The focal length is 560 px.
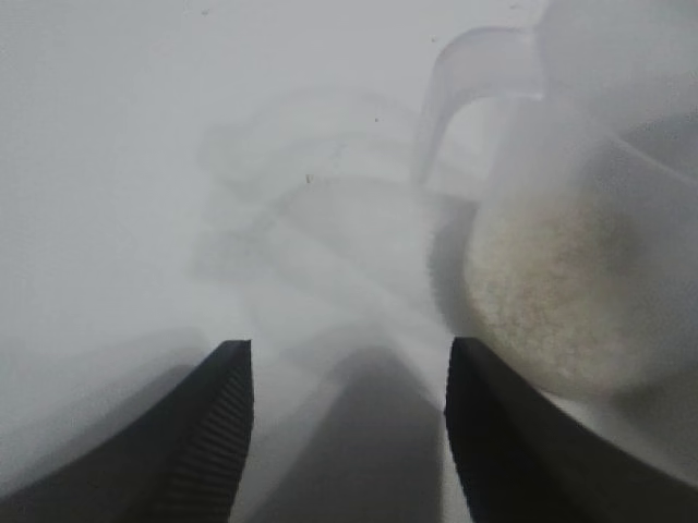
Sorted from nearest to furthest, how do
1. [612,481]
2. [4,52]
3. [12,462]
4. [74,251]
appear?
1. [612,481]
2. [12,462]
3. [74,251]
4. [4,52]

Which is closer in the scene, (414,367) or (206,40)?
(414,367)

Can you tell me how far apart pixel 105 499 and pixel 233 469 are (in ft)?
0.144

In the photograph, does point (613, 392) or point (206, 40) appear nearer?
point (613, 392)

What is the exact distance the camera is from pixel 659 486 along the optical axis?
6.7 centimetres

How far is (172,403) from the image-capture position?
0.090m

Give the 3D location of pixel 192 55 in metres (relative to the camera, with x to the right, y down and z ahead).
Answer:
(-0.062, -0.071, 0.212)

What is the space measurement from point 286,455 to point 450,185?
9.8 cm

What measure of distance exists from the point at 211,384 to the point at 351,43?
17.2 centimetres

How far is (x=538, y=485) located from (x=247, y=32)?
20.5cm

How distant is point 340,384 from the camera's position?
5.54 inches

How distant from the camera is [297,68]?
21.3 cm

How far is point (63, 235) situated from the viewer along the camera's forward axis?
6.17 inches

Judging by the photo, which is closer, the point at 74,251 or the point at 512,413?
the point at 512,413

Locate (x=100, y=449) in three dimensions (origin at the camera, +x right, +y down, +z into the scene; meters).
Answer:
(-0.035, 0.029, 0.078)

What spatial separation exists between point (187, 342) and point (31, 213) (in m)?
0.062

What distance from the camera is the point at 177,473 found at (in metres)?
0.074

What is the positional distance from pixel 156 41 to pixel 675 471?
0.217 metres

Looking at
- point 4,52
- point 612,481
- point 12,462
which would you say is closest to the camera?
point 612,481

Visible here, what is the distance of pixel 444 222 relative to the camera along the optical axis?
17.3 cm

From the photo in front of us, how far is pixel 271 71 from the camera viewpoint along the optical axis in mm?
210

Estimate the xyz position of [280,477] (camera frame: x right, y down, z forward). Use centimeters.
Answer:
(-1.7, 5.3, 12.7)

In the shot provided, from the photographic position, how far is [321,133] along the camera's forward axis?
190 millimetres
